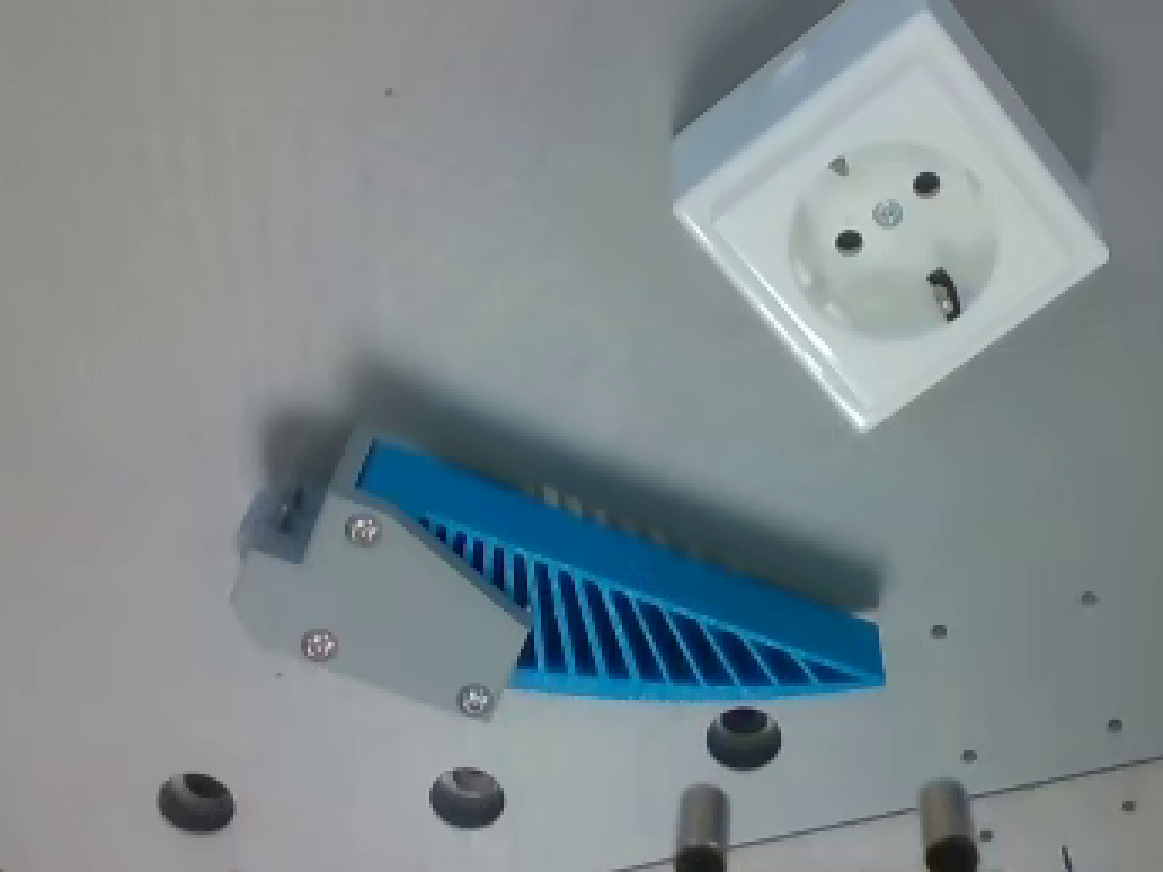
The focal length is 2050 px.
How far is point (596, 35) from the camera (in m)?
0.415
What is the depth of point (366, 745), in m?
0.492
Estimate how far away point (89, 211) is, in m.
0.429
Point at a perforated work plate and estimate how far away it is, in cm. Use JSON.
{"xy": [150, 147], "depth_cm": 42.3}
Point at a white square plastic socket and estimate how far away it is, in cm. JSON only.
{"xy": [880, 190], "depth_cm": 39.6}
